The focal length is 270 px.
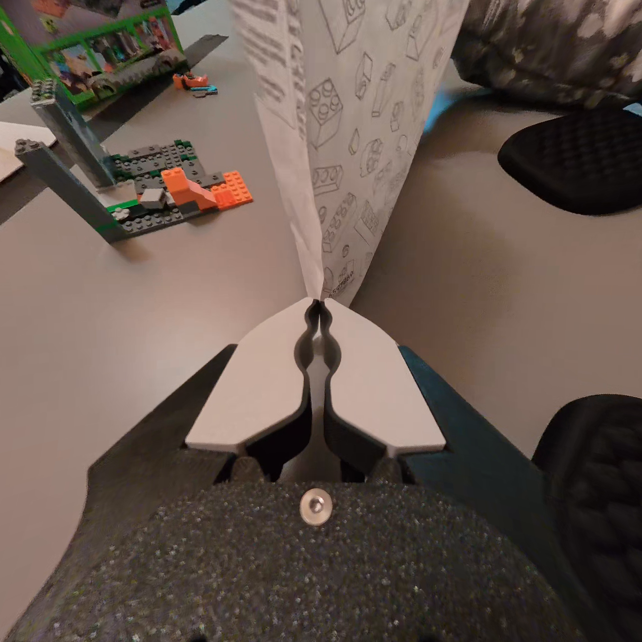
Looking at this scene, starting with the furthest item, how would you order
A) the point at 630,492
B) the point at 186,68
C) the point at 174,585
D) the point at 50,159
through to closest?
the point at 186,68
the point at 50,159
the point at 630,492
the point at 174,585

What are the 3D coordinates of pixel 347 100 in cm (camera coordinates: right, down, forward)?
(0.9, -7.9, 9.7)

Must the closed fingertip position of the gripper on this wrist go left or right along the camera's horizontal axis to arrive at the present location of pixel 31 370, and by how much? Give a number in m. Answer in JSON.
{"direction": "left", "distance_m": 0.185}

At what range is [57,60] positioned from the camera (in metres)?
0.312

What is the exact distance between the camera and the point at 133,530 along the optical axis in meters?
0.049

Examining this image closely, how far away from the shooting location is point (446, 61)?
0.132 metres

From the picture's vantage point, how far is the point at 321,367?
0.174m

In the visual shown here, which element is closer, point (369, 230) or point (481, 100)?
point (369, 230)

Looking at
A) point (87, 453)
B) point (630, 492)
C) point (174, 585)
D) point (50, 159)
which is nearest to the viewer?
point (174, 585)

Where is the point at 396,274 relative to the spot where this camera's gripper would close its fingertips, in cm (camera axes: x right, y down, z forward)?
(6.0, -2.8, 6.7)

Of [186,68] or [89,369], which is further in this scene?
[186,68]

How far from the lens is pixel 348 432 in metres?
0.068

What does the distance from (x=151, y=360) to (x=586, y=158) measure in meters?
0.408

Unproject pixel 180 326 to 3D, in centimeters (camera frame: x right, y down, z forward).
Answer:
(-9.9, 0.4, 18.9)

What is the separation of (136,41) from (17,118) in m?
0.182

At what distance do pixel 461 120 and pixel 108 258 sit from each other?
1.344ft

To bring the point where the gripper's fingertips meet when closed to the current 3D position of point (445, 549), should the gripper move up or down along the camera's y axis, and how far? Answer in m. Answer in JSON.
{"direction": "down", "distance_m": 0.047}

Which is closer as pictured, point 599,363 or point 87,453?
point 87,453

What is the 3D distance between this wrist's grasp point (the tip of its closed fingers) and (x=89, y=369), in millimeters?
156

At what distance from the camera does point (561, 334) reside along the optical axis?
0.183m

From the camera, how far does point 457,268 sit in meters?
0.213

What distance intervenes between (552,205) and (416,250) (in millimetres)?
146

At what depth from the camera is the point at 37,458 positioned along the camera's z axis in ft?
0.485

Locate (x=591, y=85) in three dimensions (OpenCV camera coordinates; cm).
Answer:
(30.0, -26.1, 29.9)

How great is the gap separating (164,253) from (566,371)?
0.303 m

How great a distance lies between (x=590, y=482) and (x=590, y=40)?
0.412m

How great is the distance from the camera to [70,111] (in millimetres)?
221
